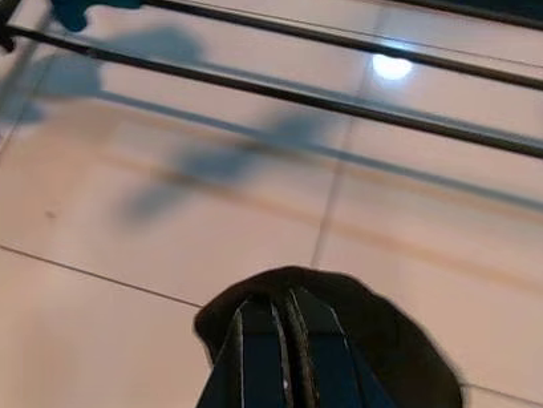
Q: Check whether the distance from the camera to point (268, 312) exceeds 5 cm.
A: Yes
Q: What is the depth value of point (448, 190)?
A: Approx. 86.2 cm
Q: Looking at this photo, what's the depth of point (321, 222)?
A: Approx. 83.0 cm
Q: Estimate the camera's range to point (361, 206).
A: Approx. 84.4 cm
